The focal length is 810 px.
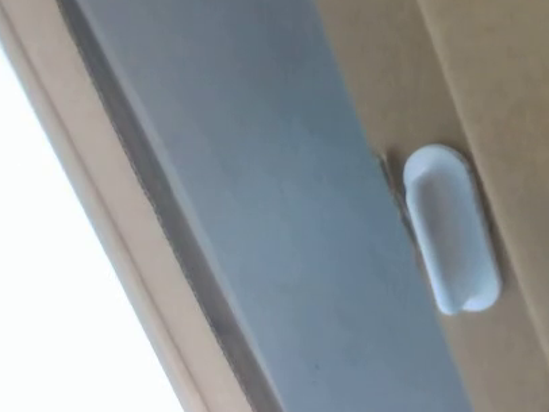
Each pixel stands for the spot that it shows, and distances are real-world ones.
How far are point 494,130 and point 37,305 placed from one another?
165 millimetres

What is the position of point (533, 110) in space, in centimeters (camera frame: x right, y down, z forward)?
(3.7, -1.4, 11.6)

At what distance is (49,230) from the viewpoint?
0.822 ft

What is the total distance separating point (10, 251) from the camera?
0.790 ft

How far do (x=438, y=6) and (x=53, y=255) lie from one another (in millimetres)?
165

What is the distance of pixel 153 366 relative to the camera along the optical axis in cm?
26.8

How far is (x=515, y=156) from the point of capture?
4.69 inches

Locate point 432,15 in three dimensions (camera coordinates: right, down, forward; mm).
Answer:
(23, -28, 120)

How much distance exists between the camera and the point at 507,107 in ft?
0.386

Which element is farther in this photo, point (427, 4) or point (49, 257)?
point (49, 257)

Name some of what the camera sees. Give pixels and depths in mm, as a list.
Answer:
- cardboard box (528,80): 115 mm

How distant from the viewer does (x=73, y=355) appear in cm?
24.8

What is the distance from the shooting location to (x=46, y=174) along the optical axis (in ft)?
0.833

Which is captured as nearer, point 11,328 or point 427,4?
point 427,4

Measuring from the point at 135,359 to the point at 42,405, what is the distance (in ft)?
0.114

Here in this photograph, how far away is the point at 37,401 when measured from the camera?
0.779 feet

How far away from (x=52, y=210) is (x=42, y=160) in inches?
0.61
